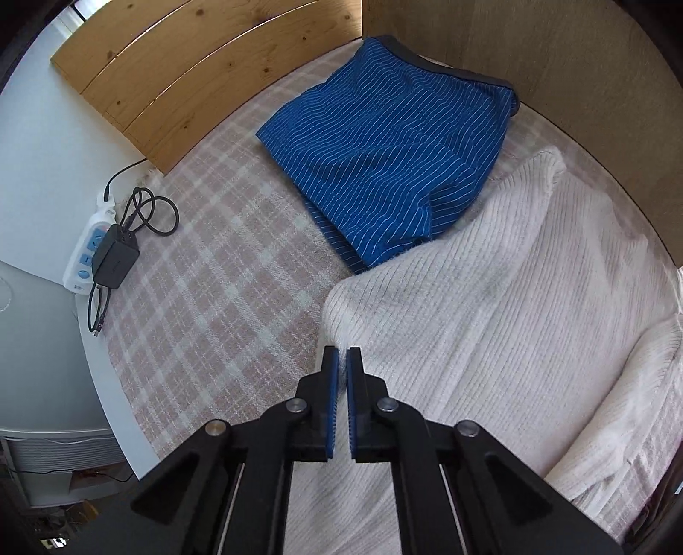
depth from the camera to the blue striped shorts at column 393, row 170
~16.5 cm
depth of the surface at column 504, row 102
~15.2 cm
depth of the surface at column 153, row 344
~19.1 cm
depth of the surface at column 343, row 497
~13.0 cm
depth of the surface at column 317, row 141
~19.0 cm
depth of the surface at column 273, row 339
~16.9 cm
